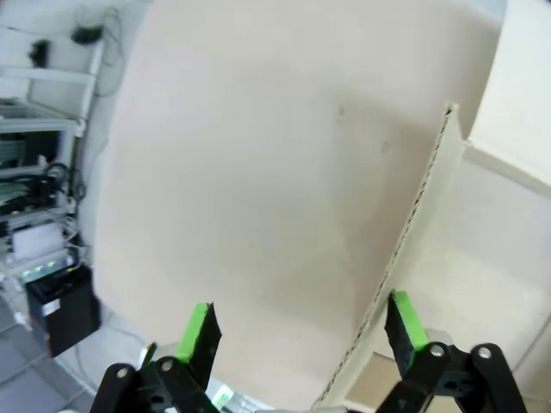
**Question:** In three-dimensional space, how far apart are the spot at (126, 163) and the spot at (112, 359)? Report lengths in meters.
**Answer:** 2.260 m

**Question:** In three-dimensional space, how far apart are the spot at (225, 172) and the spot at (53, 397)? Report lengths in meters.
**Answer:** 3.169 m

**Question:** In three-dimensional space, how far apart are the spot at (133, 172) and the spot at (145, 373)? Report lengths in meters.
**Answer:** 0.383 m

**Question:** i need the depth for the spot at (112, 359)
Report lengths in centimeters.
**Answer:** 200.9 cm

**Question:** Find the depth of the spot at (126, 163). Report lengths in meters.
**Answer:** 0.422 m

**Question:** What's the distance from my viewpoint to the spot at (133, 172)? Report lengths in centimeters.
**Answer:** 42.0 cm

